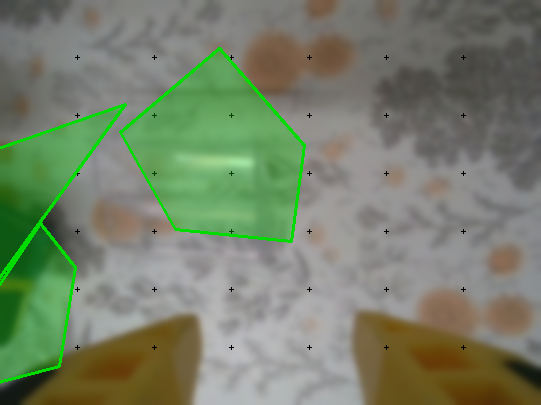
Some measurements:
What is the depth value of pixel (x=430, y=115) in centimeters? 22.7 centimetres
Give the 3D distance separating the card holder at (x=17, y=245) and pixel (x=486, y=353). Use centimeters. 31.2 centimetres
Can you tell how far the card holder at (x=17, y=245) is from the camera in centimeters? 25.8 centimetres
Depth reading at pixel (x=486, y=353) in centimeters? 6.6 centimetres
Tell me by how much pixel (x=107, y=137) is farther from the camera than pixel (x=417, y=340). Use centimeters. 19.2 centimetres
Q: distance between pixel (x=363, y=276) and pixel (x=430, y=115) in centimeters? 12.3 centimetres
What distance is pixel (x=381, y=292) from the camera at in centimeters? 23.6 centimetres
